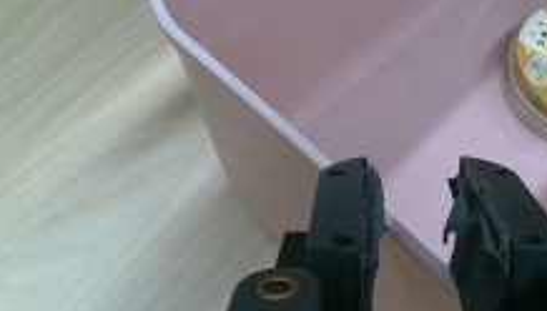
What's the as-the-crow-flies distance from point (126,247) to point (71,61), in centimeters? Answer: 9.9 centimeters
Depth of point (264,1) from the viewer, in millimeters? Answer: 193 millimeters
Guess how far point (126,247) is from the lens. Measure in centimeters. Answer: 24.0 centimeters
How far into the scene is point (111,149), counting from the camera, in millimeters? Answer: 261 millimeters
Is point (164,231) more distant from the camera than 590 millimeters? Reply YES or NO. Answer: NO
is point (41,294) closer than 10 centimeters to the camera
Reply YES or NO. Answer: NO
